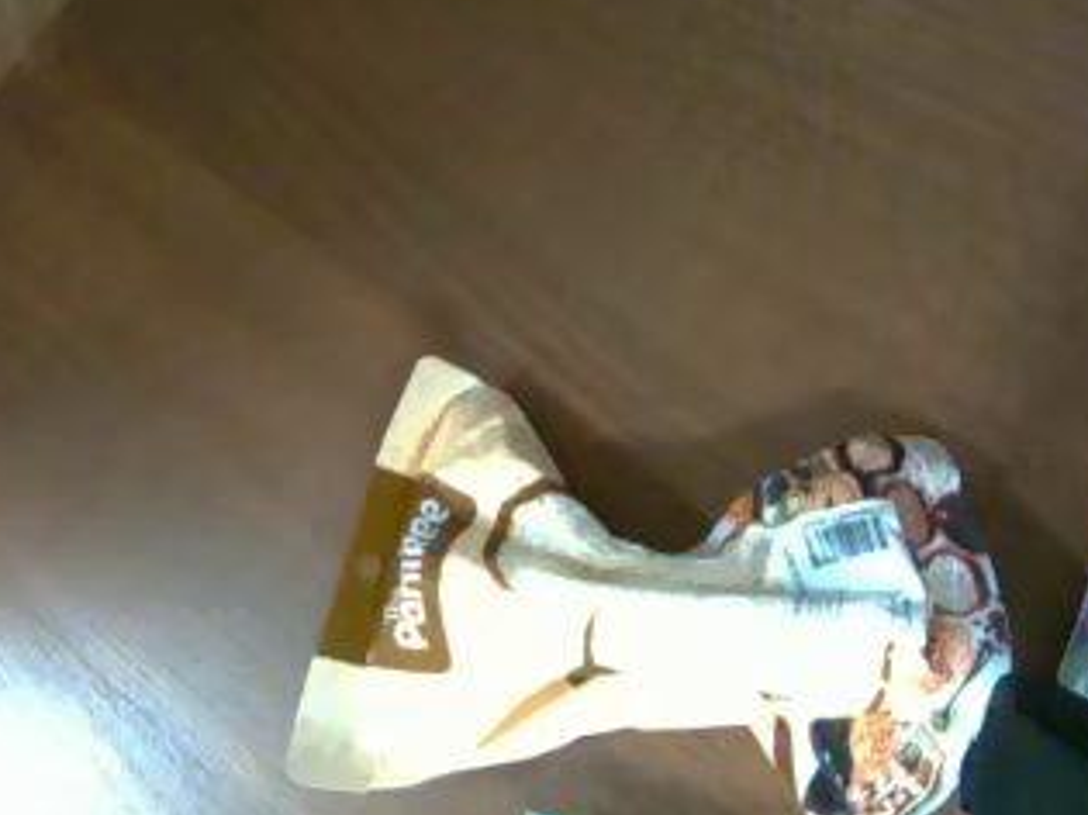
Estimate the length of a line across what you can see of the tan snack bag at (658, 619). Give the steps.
Real span ≈ 20.7 cm
Endpoints: (347, 569), (1001, 675)
Span in the image = √((1001 − 347)² + (675 − 569)²) = 663 px
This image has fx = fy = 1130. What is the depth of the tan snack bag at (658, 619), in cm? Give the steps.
Depth = focal length × real span / span in the image = 1130 × 20.7 / 663 = 35.3 cm
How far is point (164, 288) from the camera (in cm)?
50.1
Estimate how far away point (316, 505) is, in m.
0.44
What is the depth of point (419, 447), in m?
0.40
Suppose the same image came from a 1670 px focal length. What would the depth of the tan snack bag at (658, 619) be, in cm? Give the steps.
Depth = focal length × real span / span in the image = 1670 × 20.7 / 663 = 52.1 cm
